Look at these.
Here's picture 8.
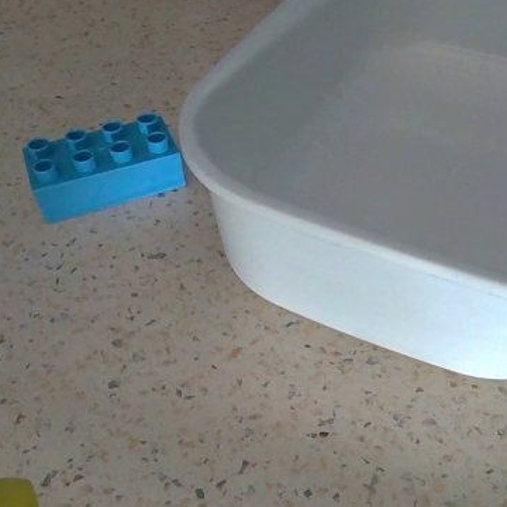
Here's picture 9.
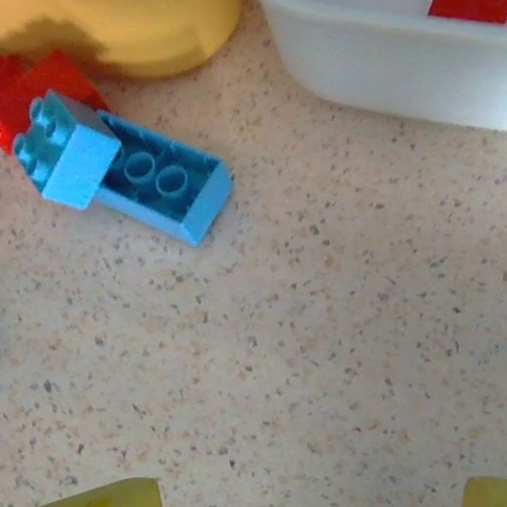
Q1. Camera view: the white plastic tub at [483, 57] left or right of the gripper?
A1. Right.

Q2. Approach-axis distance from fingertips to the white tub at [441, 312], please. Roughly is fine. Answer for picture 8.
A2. About 8 centimetres.

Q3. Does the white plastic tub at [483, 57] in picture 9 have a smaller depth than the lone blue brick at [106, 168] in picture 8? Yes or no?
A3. Yes.

